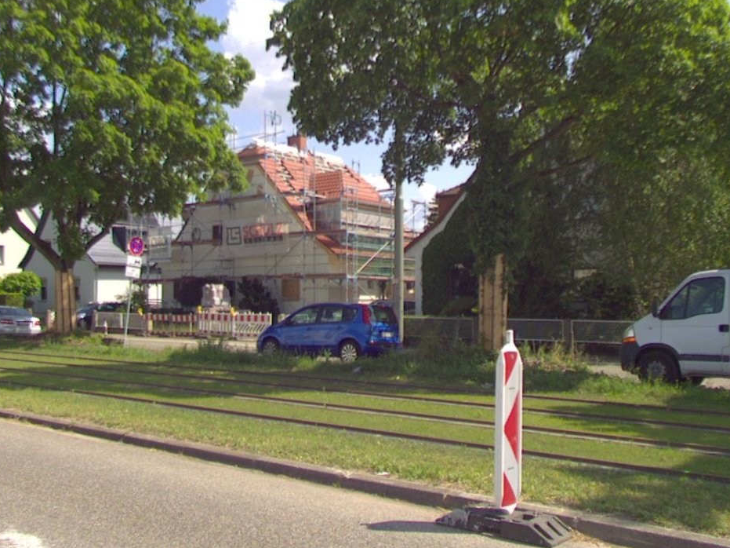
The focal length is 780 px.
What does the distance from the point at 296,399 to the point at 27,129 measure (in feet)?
80.6

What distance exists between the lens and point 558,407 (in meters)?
11.7

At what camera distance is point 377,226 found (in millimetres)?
40755

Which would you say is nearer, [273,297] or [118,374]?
[118,374]

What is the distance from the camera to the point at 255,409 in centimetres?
1126

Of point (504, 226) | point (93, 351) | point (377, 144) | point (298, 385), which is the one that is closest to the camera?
point (298, 385)

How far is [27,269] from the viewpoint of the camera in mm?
53796

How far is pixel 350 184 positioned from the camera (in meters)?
41.4

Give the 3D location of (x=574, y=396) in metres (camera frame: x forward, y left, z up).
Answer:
(12.92, -3.35, -1.93)

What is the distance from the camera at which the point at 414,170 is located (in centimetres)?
1882

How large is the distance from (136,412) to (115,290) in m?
41.7

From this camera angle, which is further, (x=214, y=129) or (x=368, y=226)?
(x=368, y=226)

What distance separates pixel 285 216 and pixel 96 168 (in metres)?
12.6

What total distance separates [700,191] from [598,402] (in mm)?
10738

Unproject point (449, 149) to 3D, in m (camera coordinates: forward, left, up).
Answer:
(22.14, -2.33, 3.39)

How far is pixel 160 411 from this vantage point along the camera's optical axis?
1077 centimetres

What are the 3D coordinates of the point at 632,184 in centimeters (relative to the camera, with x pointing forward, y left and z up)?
(2207, -728, 237)

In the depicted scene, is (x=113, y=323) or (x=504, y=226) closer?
(x=504, y=226)

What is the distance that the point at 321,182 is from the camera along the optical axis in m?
41.8

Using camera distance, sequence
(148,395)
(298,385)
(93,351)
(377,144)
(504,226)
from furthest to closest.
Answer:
(93,351) > (377,144) > (504,226) > (298,385) > (148,395)

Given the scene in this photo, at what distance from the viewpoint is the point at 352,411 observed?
11.0m

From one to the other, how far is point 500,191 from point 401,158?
326cm

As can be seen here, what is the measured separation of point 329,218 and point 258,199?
3692mm
